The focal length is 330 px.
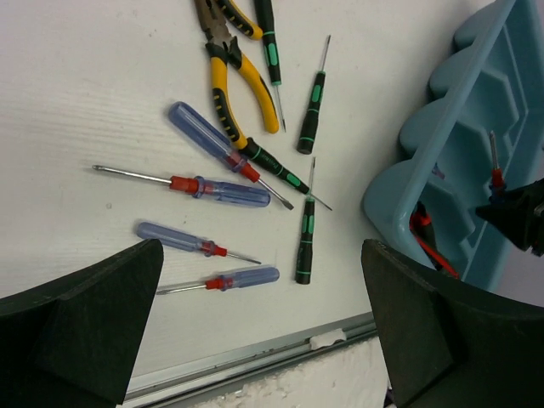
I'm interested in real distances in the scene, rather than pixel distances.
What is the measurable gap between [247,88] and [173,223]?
14.9cm

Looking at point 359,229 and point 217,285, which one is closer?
point 217,285

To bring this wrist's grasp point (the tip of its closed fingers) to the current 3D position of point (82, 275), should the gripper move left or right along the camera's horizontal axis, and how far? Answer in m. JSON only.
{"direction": "left", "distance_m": 0.051}

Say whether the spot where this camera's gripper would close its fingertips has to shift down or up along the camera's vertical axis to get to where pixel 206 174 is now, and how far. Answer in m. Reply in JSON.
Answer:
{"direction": "up", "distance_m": 0.047}

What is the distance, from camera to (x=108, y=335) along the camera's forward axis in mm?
101

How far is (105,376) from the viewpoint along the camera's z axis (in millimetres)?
100

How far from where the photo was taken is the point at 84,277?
0.096 meters

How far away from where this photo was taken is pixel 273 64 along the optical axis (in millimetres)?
333

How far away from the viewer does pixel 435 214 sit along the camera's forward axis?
19.26 inches

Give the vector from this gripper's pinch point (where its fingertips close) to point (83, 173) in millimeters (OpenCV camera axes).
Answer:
(-136, -42, 96)

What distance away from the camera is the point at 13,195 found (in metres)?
0.221

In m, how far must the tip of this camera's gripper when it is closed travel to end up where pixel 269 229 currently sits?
0.206

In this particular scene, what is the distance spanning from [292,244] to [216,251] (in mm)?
102

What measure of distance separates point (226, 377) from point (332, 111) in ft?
1.053

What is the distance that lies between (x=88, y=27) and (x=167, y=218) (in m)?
0.155

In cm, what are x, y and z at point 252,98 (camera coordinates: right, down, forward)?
(-2.2, -11.0, 33.1)

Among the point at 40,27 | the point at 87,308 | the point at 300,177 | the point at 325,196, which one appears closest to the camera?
the point at 87,308

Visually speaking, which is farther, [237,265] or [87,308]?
[237,265]

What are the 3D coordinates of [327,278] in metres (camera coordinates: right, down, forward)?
(0.067, 0.088, 0.416)

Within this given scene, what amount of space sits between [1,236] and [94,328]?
182 mm

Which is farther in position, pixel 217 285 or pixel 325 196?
pixel 325 196

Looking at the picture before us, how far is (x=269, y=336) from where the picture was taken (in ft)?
1.203

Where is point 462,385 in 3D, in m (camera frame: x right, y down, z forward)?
(0.042, 0.039, 0.073)

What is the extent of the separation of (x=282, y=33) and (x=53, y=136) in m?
0.243

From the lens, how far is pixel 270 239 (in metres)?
0.358

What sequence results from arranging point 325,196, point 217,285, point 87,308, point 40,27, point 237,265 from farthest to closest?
point 325,196 > point 237,265 > point 217,285 > point 40,27 > point 87,308

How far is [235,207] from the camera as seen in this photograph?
0.328m
